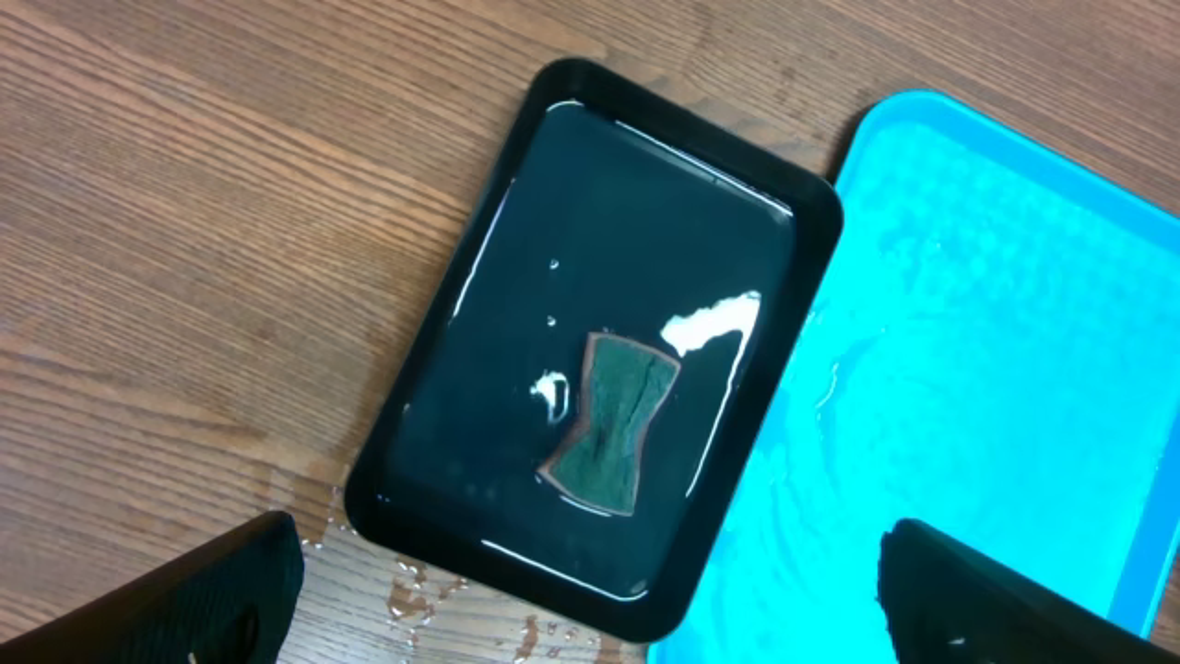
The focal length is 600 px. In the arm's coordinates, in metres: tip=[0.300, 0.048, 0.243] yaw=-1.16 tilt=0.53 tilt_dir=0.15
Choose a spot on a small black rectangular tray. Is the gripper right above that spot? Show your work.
Small black rectangular tray: pixel (550, 462)
Spot straight below the gripper: (525, 414)
Gap right in the picture ≈ 0.013 m
Gap up in the picture ≈ -0.025 m
Picture right, in the arm's axes = (cos(yaw), sin(yaw)) = (cos(-1.16), sin(-1.16)) = (0.399, -0.917)
Picture up, in the arm's axes = (-sin(yaw), cos(yaw)) = (0.917, 0.399)
Move = gap right × picture right + gap up × picture up = 0.013 × (0.399, -0.917) + (-0.025) × (0.917, 0.399) = (-0.018, -0.022) m
New position = tip + move = (0.300, 0.048) + (-0.018, -0.022) = (0.282, 0.026) m
Length of the move = √((-0.018)² + (-0.022)²) = 0.028 m
Lined up (within 0.02 m)? 0.028 ≥ 0.02, so no
